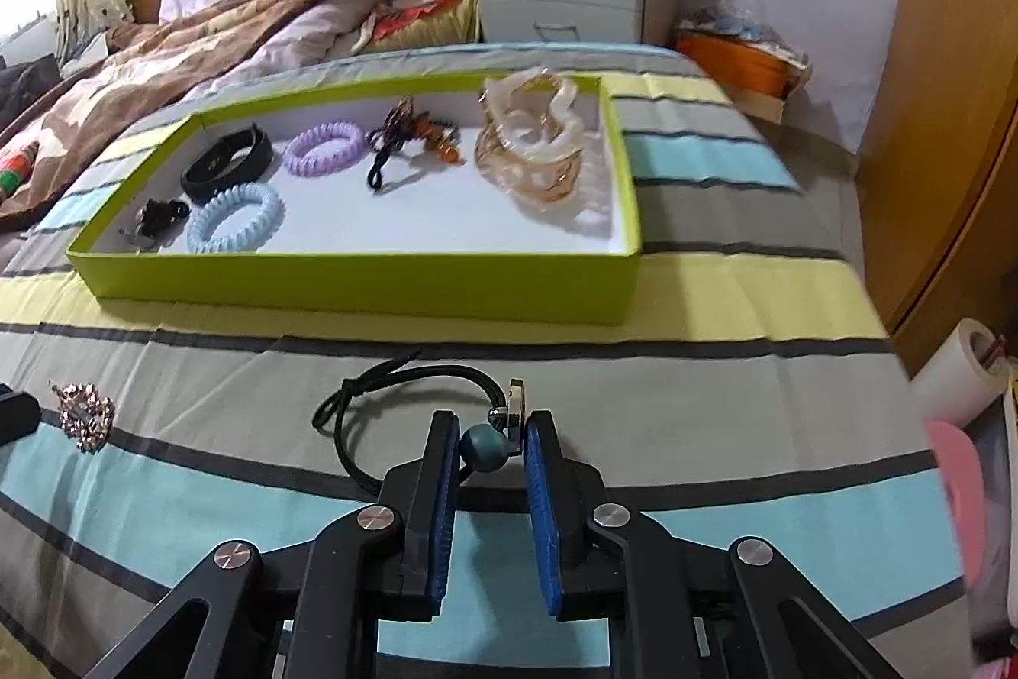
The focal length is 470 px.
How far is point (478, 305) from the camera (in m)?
0.159
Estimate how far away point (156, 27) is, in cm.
126.2
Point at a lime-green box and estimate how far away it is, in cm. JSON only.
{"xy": [450, 218], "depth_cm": 20.4}
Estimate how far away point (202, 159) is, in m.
0.243
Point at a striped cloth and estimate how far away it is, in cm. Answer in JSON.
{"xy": [747, 401], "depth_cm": 13.5}
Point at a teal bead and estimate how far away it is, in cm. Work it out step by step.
Position in the image: (484, 449)
Opposite edges: (463, 433), (504, 464)
Span in pixels = sqrt((504 - 463)^2 + (464 - 433)^2) = 51 px
Real span ≈ 1.3 cm
Distance from the camera = focal length * real span / span in pixels = 470 * 1.3 / 51 = 12.0 cm
